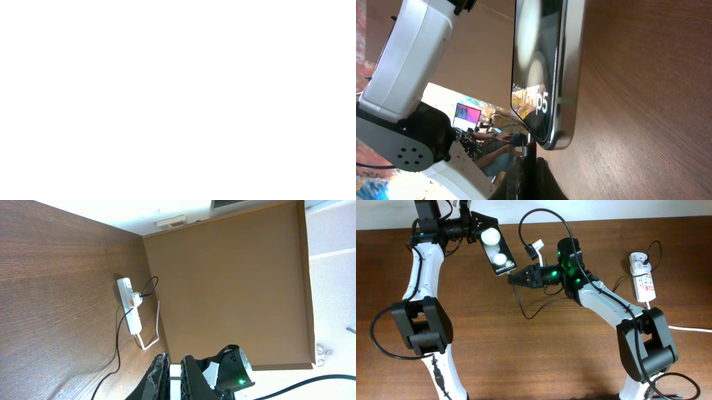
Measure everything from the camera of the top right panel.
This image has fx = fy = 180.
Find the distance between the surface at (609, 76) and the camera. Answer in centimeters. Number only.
43.3
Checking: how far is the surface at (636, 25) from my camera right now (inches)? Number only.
15.8
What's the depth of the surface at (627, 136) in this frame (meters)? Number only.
0.327
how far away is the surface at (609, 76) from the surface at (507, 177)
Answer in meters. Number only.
0.421
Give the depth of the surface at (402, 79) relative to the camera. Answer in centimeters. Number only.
22.2
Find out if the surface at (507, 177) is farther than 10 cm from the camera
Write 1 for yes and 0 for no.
0
